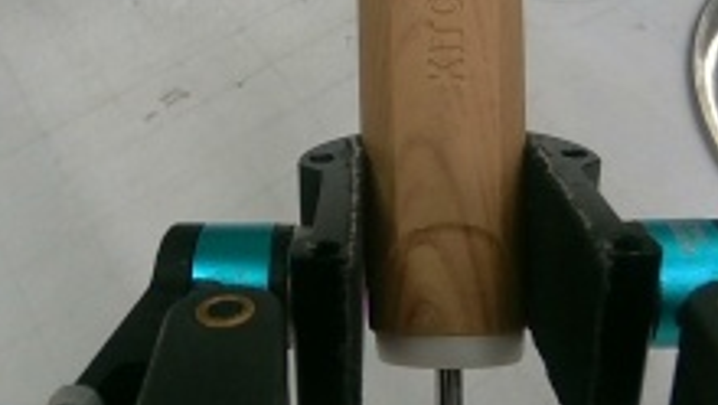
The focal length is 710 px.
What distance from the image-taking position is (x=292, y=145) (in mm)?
212

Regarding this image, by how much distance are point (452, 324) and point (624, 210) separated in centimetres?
11.8

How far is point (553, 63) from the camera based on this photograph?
0.719 ft

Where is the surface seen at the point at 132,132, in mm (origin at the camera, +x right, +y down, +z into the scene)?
(-70, -22, 219)

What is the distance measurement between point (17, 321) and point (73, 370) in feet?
0.075

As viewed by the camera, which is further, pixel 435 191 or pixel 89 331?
pixel 89 331

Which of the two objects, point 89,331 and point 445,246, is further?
point 89,331

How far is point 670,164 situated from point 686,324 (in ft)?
0.465

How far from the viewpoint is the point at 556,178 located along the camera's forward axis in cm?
8.5

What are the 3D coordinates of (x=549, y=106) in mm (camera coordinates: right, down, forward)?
(57, -29, 211)

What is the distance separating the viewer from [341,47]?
0.751ft

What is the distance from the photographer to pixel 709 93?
20.5cm

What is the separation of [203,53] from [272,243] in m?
0.169

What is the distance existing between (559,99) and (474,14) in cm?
12.8

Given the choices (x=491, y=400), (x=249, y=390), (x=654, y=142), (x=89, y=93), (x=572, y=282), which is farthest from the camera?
(x=89, y=93)

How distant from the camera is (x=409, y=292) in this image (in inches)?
3.58

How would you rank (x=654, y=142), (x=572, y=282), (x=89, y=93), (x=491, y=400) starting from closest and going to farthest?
(x=572, y=282)
(x=491, y=400)
(x=654, y=142)
(x=89, y=93)

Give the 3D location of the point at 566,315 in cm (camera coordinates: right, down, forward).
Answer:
(2.4, 1.3, 8.2)

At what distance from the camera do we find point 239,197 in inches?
8.05

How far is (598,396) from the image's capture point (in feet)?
0.246

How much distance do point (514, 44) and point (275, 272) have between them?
0.045 m

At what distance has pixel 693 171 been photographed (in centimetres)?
19.7
